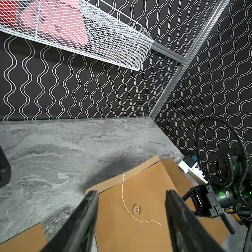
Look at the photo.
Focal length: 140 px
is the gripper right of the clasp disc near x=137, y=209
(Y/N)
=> N.
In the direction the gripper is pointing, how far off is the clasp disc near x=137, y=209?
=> Around 17.8 cm.
